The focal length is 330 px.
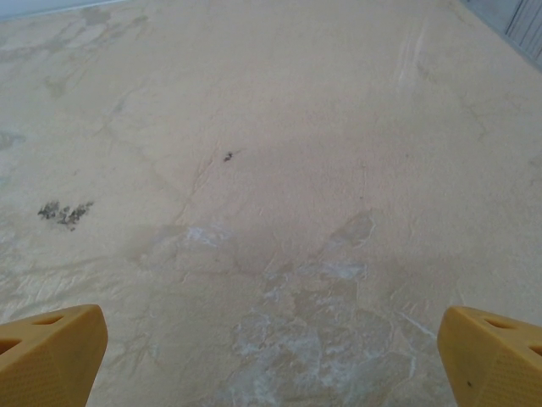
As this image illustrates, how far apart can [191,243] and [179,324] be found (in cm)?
4.1

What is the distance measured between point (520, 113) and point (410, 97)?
0.066 metres

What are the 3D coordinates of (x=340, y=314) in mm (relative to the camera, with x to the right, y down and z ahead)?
(32, 49, 146)

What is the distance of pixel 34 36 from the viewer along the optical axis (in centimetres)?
31.7

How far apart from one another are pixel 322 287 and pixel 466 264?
68 mm

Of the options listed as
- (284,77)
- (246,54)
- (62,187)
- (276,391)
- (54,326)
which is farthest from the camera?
(246,54)

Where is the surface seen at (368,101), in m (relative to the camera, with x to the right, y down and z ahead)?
(0.067, -0.068, 0.224)

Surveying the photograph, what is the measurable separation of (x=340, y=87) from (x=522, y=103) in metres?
0.115

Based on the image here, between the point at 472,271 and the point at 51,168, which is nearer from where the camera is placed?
the point at 472,271

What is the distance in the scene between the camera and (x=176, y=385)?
13.5 centimetres

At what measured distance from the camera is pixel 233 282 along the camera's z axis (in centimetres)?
15.9

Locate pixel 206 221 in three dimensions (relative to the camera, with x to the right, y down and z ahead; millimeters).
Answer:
(-34, 11, 180)

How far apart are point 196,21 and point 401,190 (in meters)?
0.248

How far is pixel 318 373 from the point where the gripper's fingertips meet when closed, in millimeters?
57

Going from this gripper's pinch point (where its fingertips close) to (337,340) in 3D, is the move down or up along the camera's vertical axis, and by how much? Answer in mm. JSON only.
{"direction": "down", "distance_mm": 25}

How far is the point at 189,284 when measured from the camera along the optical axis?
0.524ft

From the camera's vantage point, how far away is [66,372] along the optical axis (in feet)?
0.259

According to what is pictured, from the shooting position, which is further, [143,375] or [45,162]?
[45,162]

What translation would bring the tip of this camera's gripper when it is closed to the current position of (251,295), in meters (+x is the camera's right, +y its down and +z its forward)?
(-0.009, 0.010, 0.061)

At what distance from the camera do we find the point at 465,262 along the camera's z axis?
0.508ft

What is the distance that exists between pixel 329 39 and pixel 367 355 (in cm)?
23.8

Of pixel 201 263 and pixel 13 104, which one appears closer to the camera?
pixel 201 263

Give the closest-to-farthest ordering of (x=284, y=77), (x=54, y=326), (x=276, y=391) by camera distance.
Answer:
(x=54, y=326)
(x=276, y=391)
(x=284, y=77)

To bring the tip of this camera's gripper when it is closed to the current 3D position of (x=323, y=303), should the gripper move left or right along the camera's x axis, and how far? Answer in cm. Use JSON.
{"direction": "right", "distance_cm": 2.4}

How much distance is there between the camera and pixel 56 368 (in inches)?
2.97

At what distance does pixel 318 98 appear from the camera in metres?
0.230

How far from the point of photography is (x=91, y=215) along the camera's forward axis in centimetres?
18.8
